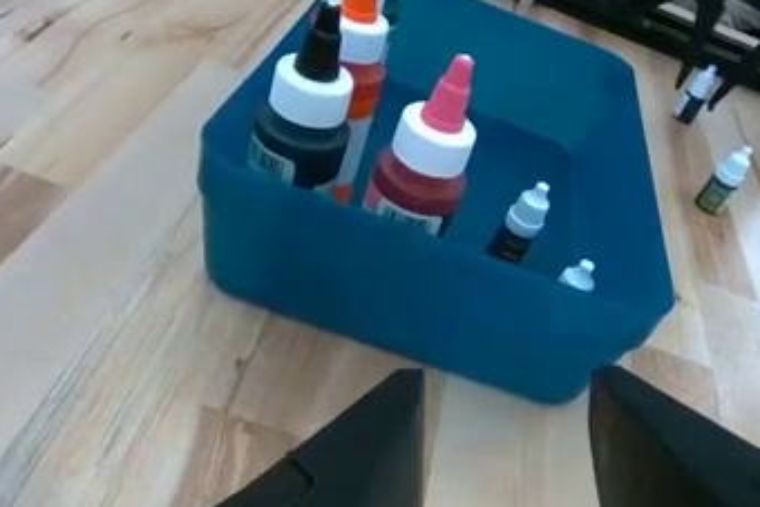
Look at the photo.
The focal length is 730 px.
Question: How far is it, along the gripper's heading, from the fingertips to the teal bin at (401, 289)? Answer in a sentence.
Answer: Moving straight along its axis, the tool tip reaches the level of the teal bin after 16.3 centimetres.

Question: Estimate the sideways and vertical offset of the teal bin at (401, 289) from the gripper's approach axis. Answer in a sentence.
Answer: The alignment correction needed for the teal bin at (401, 289) in gripper coordinates is 2.9 centimetres left and 4.4 centimetres down.

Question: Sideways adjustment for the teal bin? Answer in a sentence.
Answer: With respect to the gripper tips, the lateral displacement of the teal bin is 2.9 centimetres left.

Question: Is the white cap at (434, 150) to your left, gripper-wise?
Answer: yep

